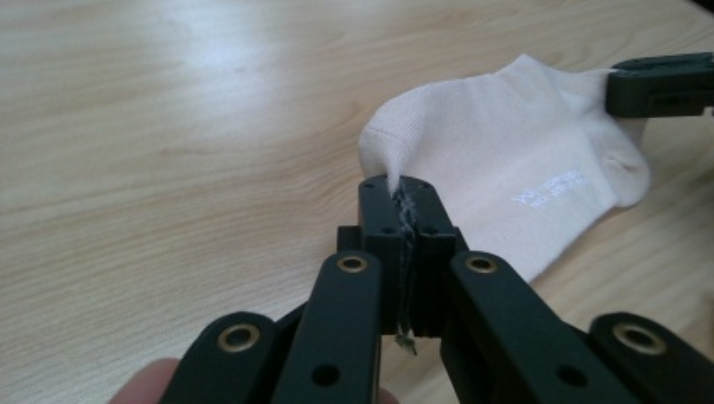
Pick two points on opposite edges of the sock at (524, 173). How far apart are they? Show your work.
Physical size ≈ 8.7 cm
Endpoints: (456, 80), (573, 239)
Apparent size = √((573 - 456)² + (239 - 80)²) = 197 px
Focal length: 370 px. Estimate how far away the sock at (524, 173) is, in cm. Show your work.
Distance = focal length × physical size / apparent size = 370 × 8.7 / 197 = 16.3 cm
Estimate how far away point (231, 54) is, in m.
0.198
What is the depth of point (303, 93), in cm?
19.0
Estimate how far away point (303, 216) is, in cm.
14.9
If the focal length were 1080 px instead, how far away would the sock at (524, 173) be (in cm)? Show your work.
Distance = focal length × physical size / apparent size = 1080 × 8.7 / 197 = 47.7 cm
